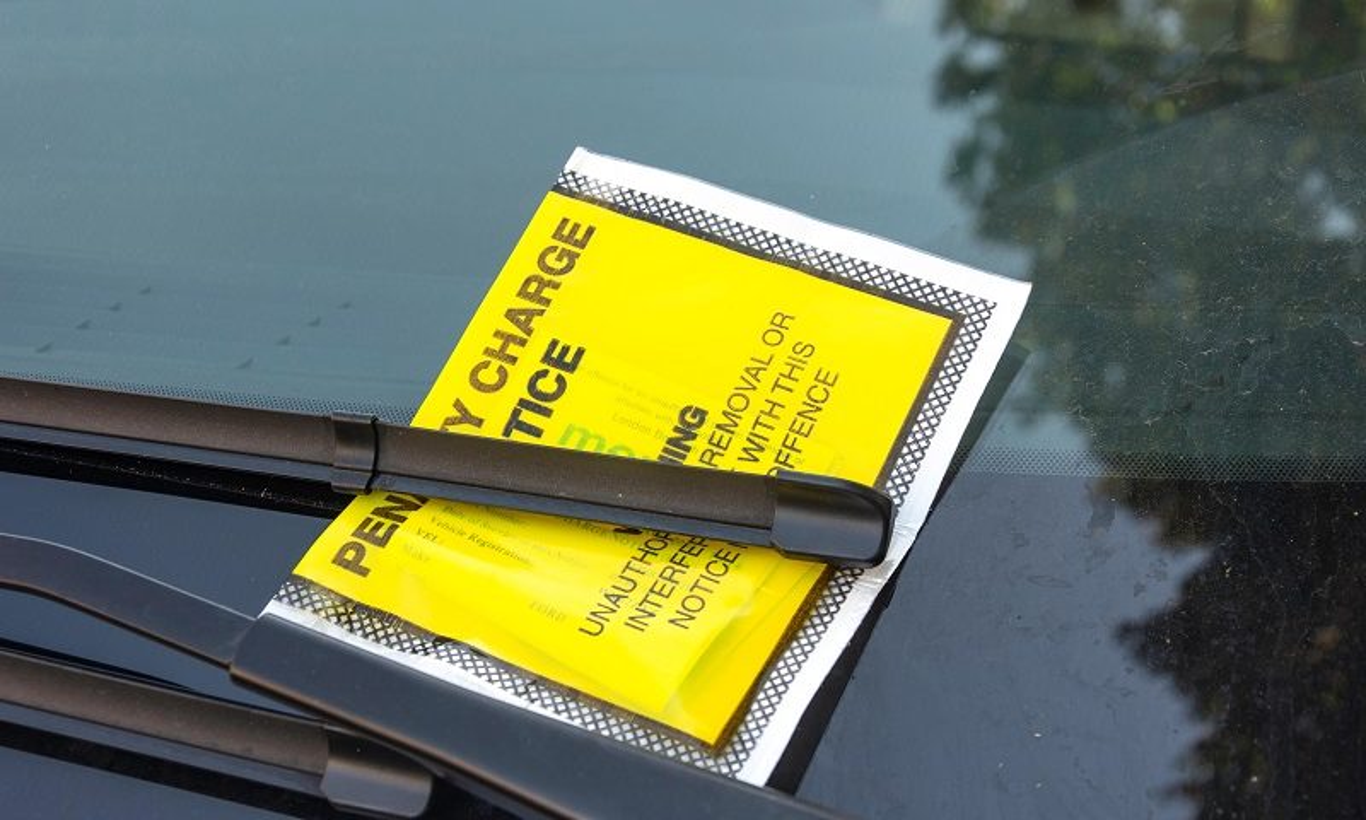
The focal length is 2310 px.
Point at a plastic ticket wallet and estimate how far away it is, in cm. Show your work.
Position in the image: (687, 392)
Edge pixels: (420, 668), (902, 248)
Apparent size = √((902 − 420)² + (668 − 248)²) = 639 px
Actual size ≈ 16.0 cm
Distance from the camera = focal length × actual size / apparent size = 2310 × 16.0 / 639 = 57.8 cm
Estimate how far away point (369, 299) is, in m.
0.626
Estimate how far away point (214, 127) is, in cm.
67.2
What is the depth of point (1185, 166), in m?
0.623
